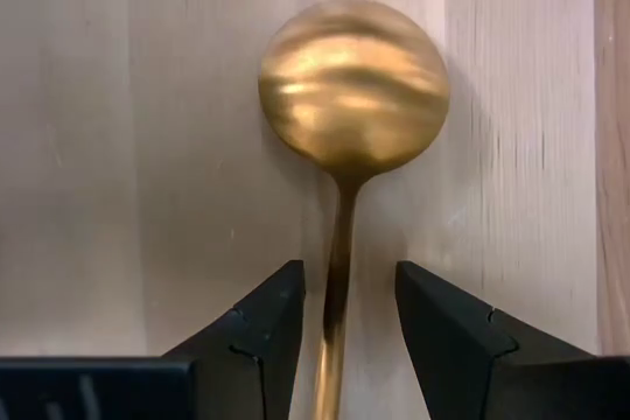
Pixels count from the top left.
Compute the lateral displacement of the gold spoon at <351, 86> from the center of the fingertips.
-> 0.1 inches to the left.
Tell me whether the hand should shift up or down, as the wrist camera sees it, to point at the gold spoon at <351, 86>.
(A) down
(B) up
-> B
